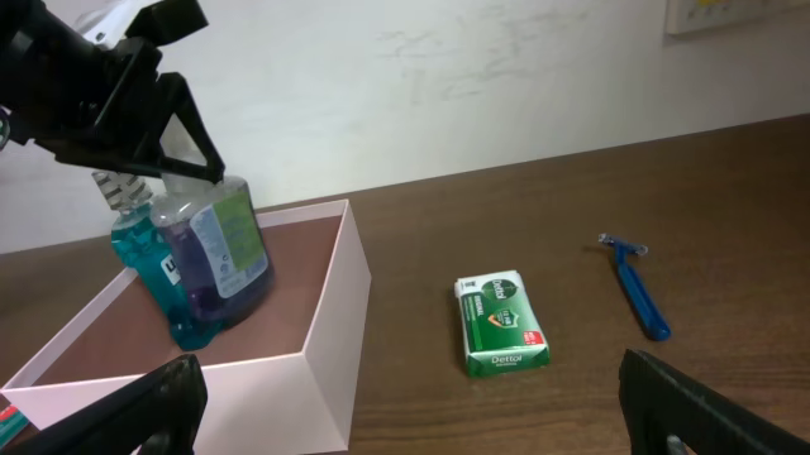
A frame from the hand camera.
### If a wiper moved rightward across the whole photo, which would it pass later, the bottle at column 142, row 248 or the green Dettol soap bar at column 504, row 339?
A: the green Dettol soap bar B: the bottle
A: the green Dettol soap bar

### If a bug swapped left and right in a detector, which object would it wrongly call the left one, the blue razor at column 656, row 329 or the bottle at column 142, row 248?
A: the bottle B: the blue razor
B: the blue razor

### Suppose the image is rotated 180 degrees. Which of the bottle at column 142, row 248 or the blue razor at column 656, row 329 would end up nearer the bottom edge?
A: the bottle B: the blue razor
A: the bottle

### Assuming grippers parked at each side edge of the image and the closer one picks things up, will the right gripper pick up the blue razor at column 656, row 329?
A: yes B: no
A: yes

